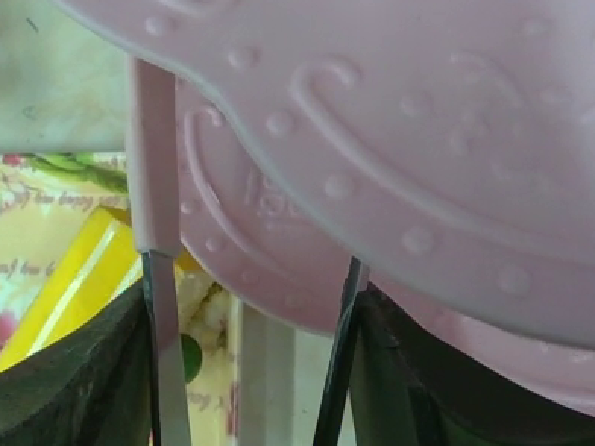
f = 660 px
Question: What distance separates point (117, 402) from the camera?
[A] 4.7 cm [B] 47.1 cm [C] 10.1 cm [D] 21.8 cm
Answer: [C] 10.1 cm

Question: Which is nearest the camera out of point (246, 225) and point (524, 214)?
[A] point (524, 214) [B] point (246, 225)
Answer: [A] point (524, 214)

Question: What's the z-distance of point (501, 354) from the camera?
[A] 46.1 cm [B] 32.2 cm [C] 22.5 cm [D] 15.7 cm
Answer: [D] 15.7 cm

Question: More than 8.5 cm between the camera and the yellow block near (72, 281)?
[A] No [B] Yes
Answer: [B] Yes

